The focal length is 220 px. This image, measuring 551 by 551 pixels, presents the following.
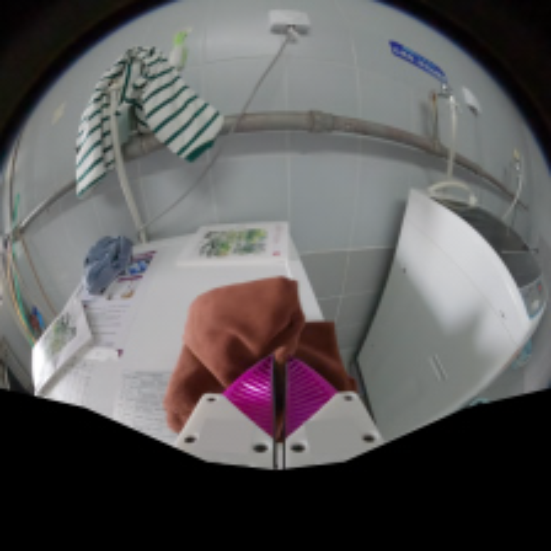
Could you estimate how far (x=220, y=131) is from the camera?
1.172ft

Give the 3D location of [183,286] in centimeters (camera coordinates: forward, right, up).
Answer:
(37.6, -17.3, -2.2)

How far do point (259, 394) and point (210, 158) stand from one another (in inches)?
20.98

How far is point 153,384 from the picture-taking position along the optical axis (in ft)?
0.71

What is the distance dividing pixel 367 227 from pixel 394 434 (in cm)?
75.7

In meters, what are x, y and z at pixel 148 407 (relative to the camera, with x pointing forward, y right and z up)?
(0.188, -0.155, -0.161)

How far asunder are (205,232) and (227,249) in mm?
115

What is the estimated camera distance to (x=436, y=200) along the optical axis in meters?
0.41

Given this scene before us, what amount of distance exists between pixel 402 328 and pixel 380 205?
1.289 feet

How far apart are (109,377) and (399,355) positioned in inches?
29.68

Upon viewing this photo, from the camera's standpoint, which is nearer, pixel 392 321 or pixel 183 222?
pixel 183 222

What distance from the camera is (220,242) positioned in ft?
1.57

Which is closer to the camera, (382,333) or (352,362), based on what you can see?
(382,333)

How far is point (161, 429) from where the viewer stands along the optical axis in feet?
0.55

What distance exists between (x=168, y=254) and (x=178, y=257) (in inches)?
1.44

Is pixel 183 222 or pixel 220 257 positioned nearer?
pixel 220 257

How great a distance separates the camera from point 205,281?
384 mm

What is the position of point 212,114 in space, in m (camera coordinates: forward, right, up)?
(0.324, -0.126, 0.319)

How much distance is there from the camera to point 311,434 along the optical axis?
0.223 feet

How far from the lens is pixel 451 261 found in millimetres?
356

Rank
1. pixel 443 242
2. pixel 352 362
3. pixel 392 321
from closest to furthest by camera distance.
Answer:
1. pixel 443 242
2. pixel 392 321
3. pixel 352 362

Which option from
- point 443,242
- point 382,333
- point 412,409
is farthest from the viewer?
point 382,333

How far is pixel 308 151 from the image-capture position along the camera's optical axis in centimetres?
48.3
